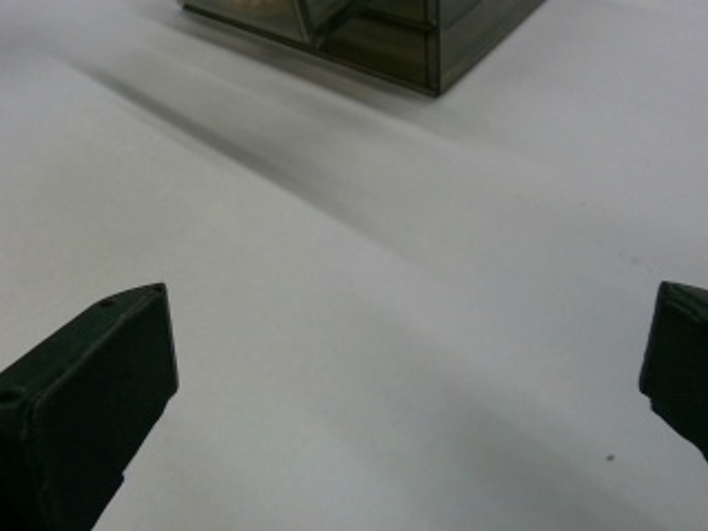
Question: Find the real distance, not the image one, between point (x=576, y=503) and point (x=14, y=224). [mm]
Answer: 272 millimeters.

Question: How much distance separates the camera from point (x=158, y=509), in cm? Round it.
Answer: 15 centimeters.

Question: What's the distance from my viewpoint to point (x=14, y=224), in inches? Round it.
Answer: 10 inches.

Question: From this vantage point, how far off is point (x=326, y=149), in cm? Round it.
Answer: 24 centimeters.

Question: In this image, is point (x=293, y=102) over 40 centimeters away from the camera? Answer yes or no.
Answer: No.

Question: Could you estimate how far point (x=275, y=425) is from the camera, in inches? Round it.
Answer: 6 inches.

